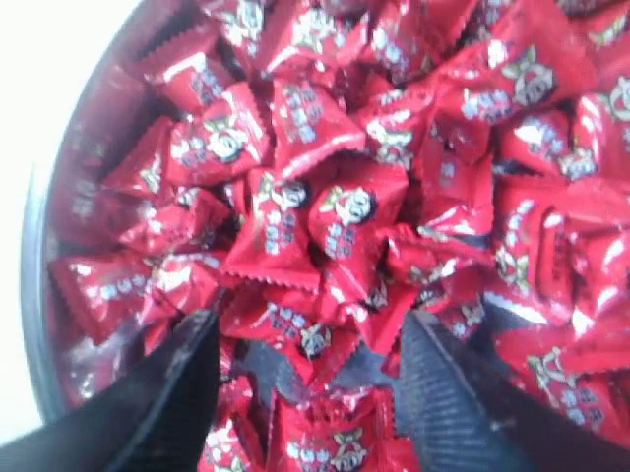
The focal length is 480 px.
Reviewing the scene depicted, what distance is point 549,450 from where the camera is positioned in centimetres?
6.3

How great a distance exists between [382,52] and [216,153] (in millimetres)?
59

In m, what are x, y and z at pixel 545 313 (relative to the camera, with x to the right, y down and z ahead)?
(0.066, 0.028, 0.140)

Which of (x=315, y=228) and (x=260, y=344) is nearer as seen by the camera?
(x=315, y=228)

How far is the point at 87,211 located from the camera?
0.550 ft

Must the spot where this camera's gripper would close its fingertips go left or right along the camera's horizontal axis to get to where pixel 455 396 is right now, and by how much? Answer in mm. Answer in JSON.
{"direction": "right", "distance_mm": 24}

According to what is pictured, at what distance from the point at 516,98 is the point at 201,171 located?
0.315 feet

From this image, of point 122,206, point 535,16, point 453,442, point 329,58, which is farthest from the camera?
point 122,206

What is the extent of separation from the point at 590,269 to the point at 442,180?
0.045 meters

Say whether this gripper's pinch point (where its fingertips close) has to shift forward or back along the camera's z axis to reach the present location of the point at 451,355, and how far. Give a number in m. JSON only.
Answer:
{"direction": "back", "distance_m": 0.028}

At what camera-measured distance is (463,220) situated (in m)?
0.144

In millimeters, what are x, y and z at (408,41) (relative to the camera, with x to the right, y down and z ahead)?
(27, -49, 138)

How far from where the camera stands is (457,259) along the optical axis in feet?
0.447

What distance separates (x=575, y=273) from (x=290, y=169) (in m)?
0.084

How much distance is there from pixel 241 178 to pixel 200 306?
1.68 inches

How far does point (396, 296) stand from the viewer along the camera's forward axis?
15.0 centimetres

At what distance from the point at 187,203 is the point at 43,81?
96 millimetres

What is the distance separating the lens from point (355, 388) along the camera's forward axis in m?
0.164

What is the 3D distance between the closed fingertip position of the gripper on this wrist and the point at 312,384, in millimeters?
48

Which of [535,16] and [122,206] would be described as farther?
[122,206]

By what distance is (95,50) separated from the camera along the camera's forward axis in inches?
6.01

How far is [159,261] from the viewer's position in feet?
0.532

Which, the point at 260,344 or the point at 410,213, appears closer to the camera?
the point at 410,213

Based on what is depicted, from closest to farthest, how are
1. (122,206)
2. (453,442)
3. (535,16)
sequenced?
(453,442) < (535,16) < (122,206)

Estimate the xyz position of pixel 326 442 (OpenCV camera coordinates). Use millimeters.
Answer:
(4, 72, 155)

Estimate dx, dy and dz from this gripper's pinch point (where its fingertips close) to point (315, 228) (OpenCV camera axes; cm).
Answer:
(0.1, -2.8, 2.5)

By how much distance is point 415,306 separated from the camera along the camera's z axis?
5.85 inches
